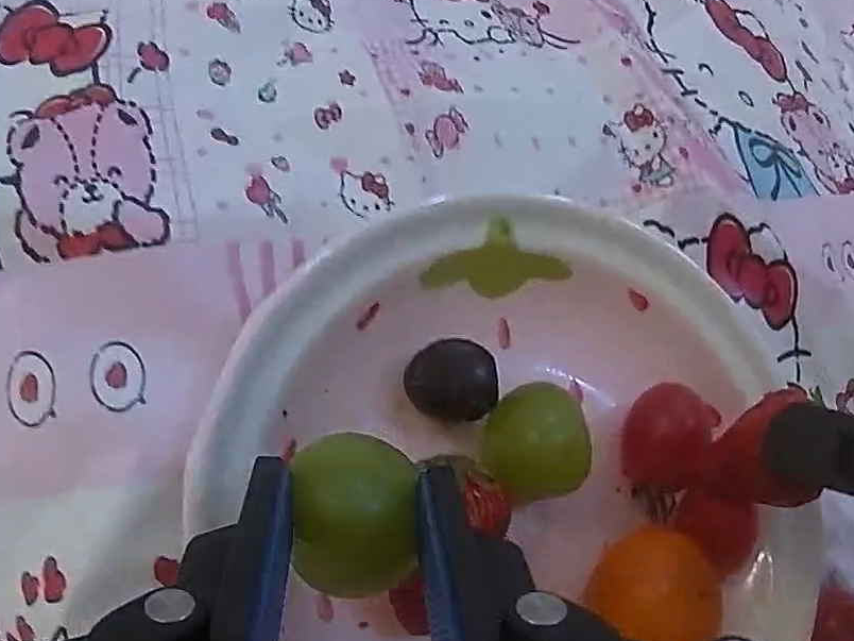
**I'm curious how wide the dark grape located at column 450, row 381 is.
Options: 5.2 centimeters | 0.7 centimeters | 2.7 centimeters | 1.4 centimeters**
2.7 centimeters

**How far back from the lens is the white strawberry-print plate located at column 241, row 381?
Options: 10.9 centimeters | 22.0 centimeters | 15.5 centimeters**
15.5 centimeters

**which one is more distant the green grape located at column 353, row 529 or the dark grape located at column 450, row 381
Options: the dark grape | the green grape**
the dark grape

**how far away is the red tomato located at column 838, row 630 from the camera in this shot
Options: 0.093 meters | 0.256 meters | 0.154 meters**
0.154 meters

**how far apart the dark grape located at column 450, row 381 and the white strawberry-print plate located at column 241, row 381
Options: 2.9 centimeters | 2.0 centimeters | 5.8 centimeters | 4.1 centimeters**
5.8 centimeters

